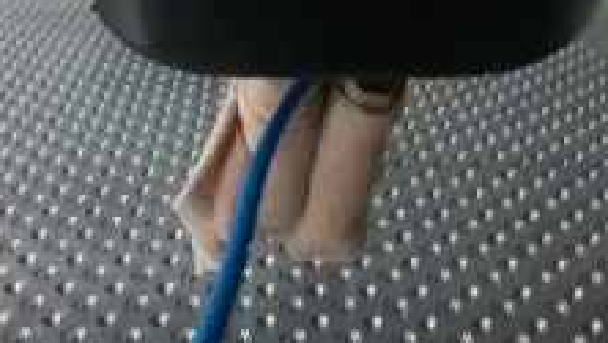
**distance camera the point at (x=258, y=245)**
roughly 35.6 cm

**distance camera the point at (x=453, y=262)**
roughly 35.1 cm

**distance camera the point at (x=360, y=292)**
roughly 33.2 cm

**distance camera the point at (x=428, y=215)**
roughly 38.3 cm

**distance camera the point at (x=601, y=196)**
roughly 40.7 cm

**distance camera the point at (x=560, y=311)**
roughly 32.2 cm

